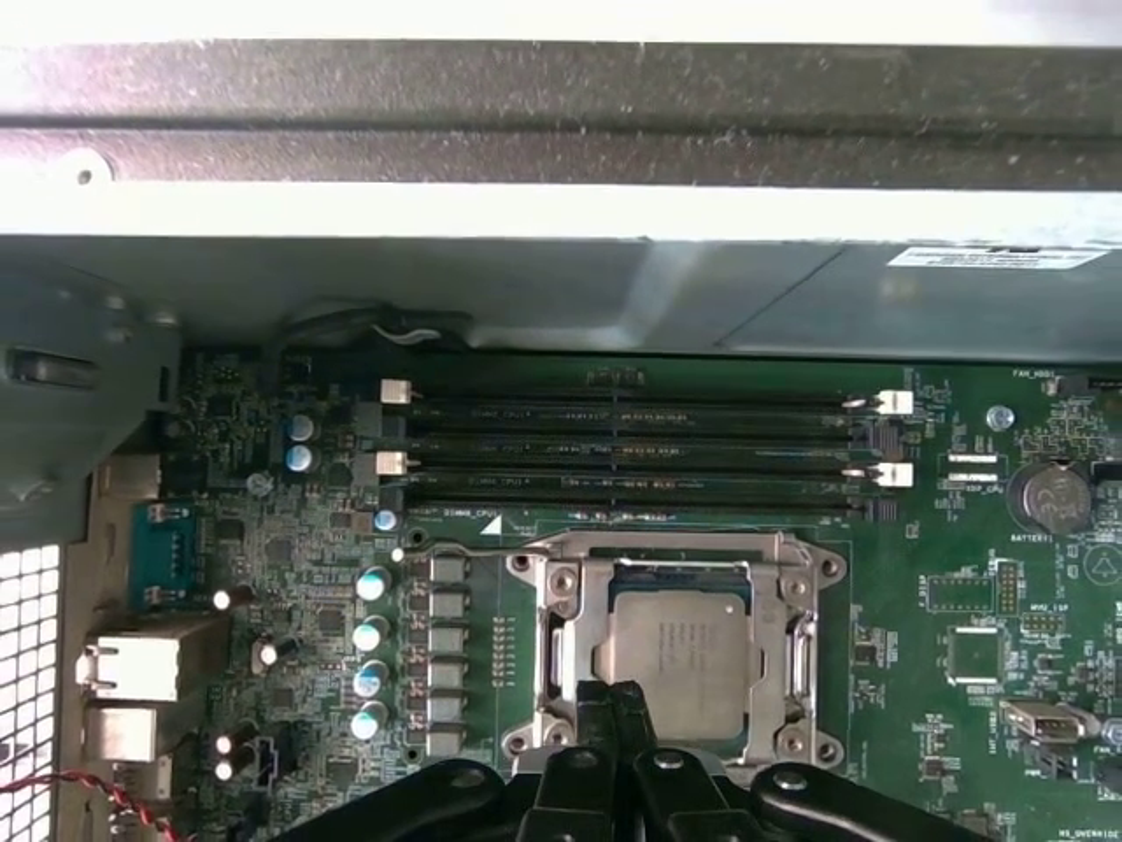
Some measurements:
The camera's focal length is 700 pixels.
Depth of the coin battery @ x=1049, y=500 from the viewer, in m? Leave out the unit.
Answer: 0.205
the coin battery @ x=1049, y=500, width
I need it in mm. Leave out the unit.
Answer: 22
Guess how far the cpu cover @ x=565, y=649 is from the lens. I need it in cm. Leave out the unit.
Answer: 20.4
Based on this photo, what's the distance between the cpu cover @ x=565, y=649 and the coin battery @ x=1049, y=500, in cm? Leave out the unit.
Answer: 15.1
